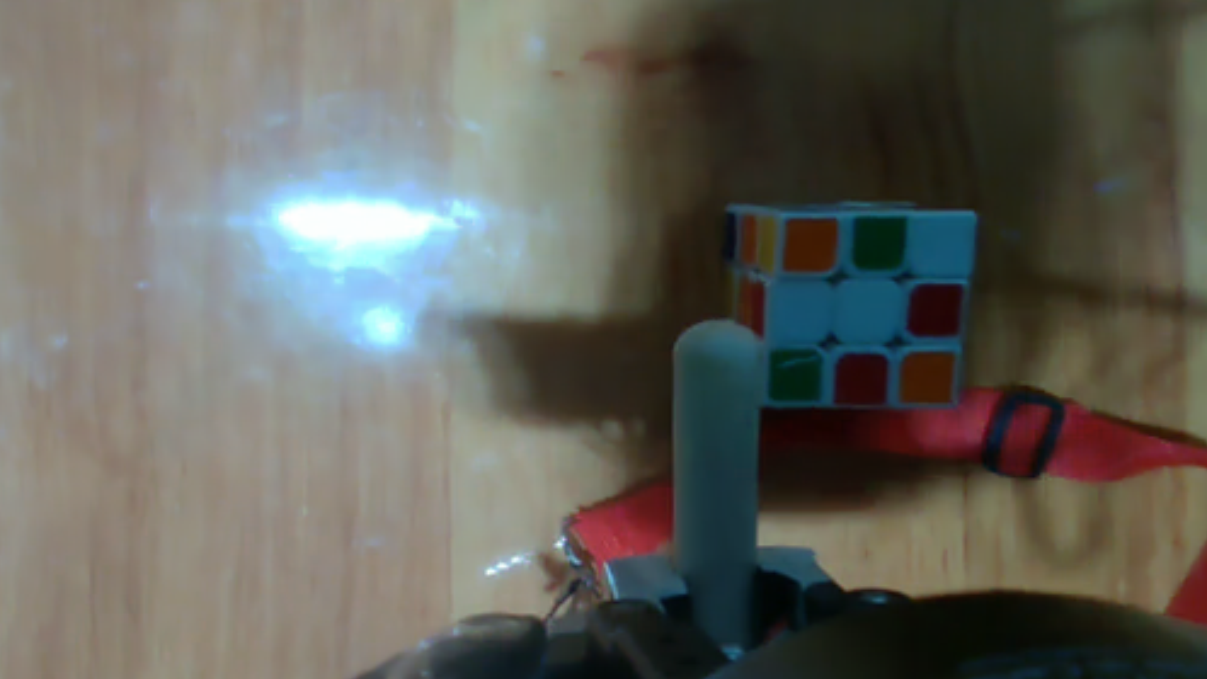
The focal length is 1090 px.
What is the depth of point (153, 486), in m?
0.359
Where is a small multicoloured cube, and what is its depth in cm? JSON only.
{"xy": [849, 272], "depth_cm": 29.8}
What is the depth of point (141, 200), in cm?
34.6
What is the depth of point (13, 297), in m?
0.348
